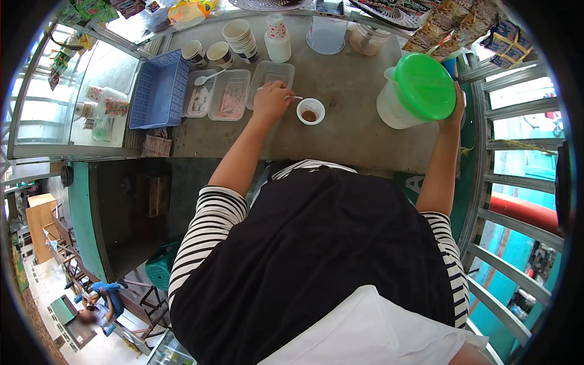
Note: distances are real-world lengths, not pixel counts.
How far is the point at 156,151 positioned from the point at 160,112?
163 mm

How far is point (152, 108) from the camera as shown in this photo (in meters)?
0.540

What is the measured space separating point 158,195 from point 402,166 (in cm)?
162.7

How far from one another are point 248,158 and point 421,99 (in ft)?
1.255

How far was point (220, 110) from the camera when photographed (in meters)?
0.538

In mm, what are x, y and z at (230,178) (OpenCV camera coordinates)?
(-110, -19, 372)

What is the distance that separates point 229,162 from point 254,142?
7.1 centimetres

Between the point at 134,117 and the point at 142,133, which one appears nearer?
the point at 134,117

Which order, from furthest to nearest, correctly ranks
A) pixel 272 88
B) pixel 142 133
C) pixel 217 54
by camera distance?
pixel 142 133 > pixel 217 54 > pixel 272 88

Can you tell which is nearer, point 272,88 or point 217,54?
point 272,88

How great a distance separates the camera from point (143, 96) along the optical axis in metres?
0.501

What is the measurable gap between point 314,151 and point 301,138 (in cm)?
5.3

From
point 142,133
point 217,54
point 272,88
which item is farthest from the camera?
point 142,133

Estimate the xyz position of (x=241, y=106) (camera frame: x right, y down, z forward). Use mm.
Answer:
(-134, -251, 529)

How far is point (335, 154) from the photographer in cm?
53.6

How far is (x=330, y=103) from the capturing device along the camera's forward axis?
20.24 inches

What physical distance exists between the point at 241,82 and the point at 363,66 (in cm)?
40.5

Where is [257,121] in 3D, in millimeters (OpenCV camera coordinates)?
(-60, -150, 403)

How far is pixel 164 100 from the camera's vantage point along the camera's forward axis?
57.3 cm

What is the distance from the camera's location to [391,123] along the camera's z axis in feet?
1.498

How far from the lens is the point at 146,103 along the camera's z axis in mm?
528

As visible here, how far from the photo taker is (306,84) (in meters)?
0.511
